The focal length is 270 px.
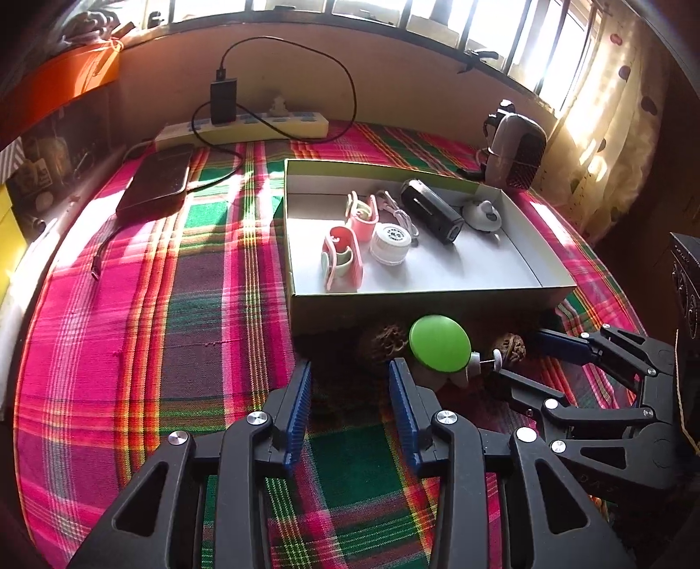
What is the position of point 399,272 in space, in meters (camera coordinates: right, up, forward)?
(0.036, 0.018, 0.190)

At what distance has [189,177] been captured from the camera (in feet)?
0.768

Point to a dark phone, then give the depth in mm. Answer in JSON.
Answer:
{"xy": [158, 182], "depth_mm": 201}

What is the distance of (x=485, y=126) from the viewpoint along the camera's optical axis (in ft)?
1.144

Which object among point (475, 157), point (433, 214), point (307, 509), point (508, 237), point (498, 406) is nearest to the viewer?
point (307, 509)

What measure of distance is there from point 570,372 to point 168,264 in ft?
1.065

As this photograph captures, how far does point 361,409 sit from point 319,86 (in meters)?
0.502

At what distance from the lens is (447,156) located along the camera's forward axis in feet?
1.353

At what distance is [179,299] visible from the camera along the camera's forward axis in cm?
14.4

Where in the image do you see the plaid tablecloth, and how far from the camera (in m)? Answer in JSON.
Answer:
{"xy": [131, 333], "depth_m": 0.123}

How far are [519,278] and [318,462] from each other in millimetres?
229

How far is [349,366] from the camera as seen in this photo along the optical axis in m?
0.140

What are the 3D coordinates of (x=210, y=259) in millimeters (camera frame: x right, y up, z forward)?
(-97, 26, 169)

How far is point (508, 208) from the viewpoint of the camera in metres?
0.255

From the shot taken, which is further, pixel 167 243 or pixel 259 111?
pixel 259 111

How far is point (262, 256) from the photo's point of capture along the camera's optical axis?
0.585 ft

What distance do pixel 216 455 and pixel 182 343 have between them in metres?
0.086

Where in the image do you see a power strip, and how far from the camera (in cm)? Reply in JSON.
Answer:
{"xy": [258, 127], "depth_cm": 30.3}

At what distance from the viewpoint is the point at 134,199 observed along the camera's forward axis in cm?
17.9

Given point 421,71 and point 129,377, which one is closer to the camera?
point 129,377
